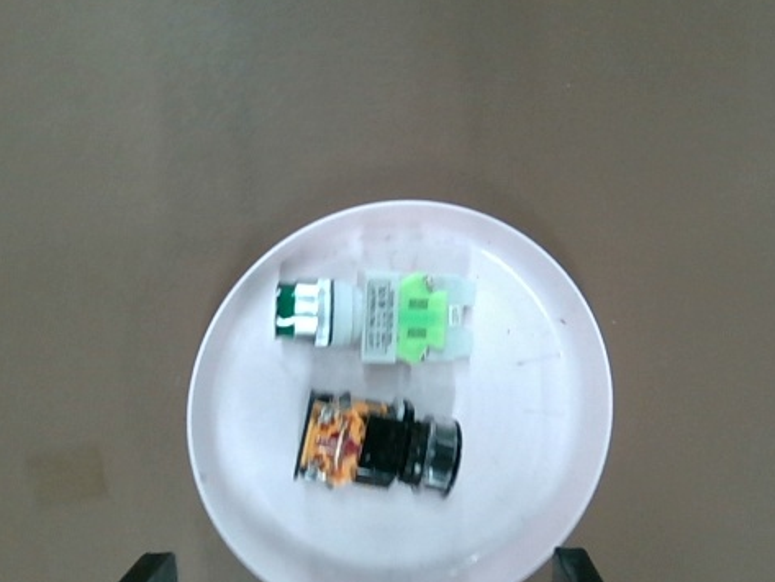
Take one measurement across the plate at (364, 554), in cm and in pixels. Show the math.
Actual span: about 18.7 cm
Edge pixels: (189, 412), (610, 412)
Span in the image = 610 - 189 = 421 px
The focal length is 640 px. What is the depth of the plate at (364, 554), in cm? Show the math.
Depth = focal length * actual span / span in the image = 640 * 18.7 / 421 = 28.4 cm
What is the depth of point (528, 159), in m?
0.289
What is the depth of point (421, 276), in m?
0.258
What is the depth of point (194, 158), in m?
0.264
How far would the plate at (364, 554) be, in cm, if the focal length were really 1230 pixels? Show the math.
Depth = focal length * actual span / span in the image = 1230 * 18.7 / 421 = 54.6 cm
